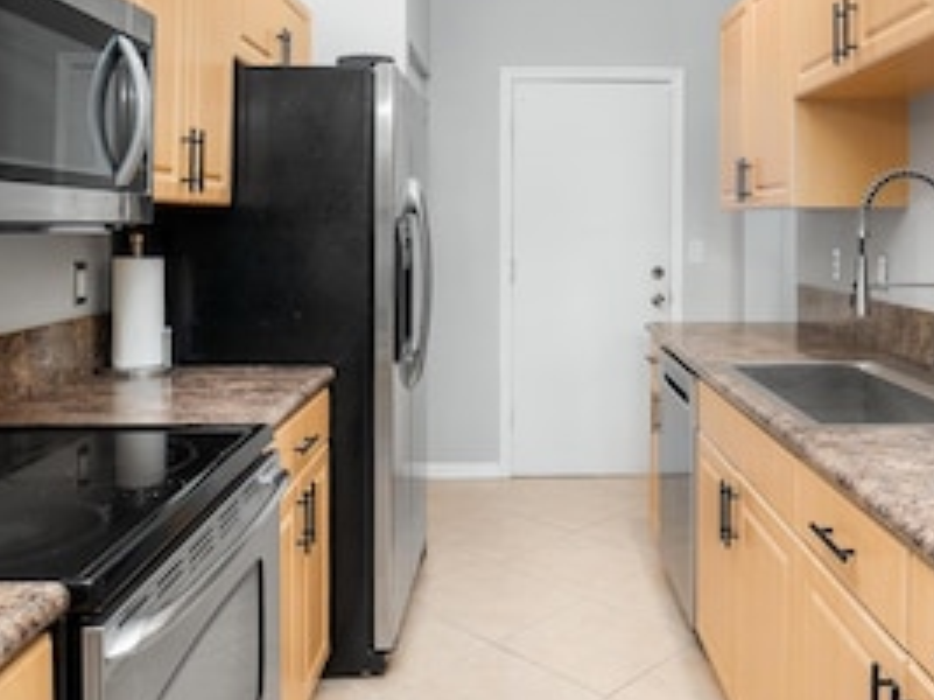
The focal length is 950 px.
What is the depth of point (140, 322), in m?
2.463
